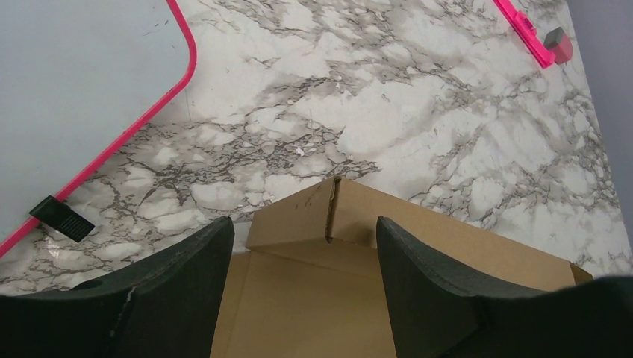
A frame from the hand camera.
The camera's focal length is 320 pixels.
Guess how far the box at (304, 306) is from the lens.
10.7in
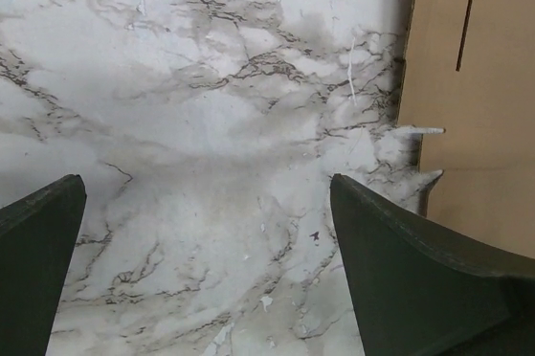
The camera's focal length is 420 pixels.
Guess how far the cardboard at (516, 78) is from the lens.
12.5in
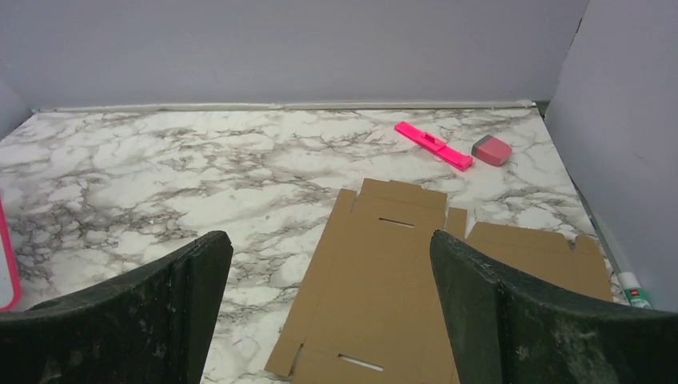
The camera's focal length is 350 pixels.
Guess how far the cardboard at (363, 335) is from the lens.
15.3in
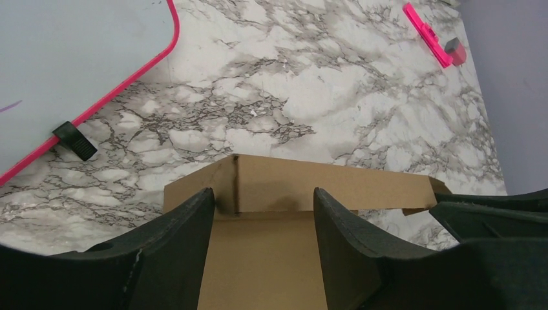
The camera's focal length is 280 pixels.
Guess how far the small black clip is from the lens.
8.0in
